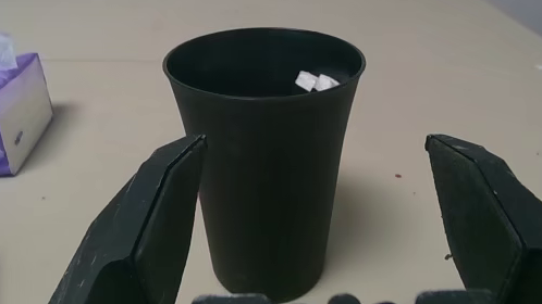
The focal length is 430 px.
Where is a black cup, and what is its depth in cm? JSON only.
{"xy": [275, 135], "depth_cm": 16.7}
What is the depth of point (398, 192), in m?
0.287
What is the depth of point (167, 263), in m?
0.093
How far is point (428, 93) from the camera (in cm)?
42.5
